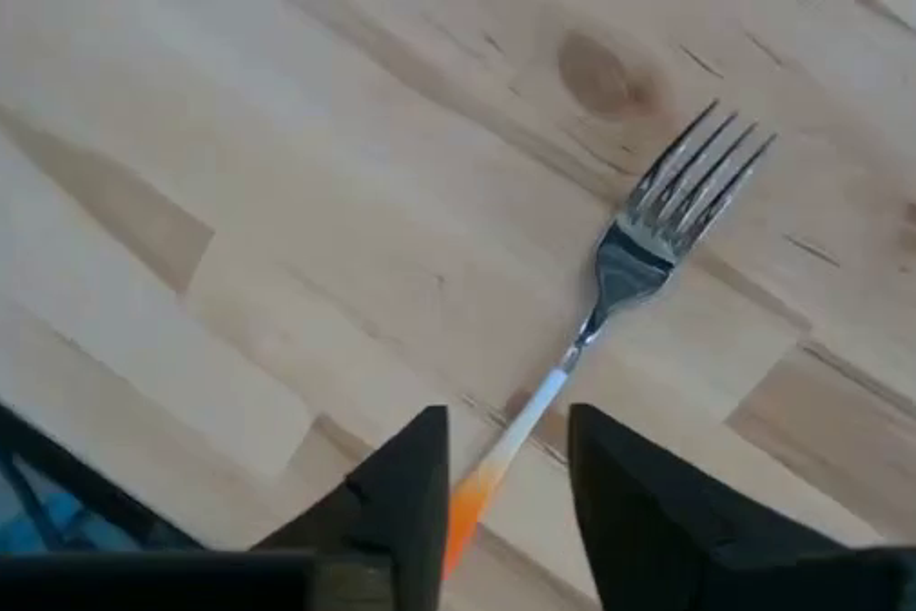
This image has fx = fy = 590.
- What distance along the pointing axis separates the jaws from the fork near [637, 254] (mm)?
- About 95 millimeters, forward only.
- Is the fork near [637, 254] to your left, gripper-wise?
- No
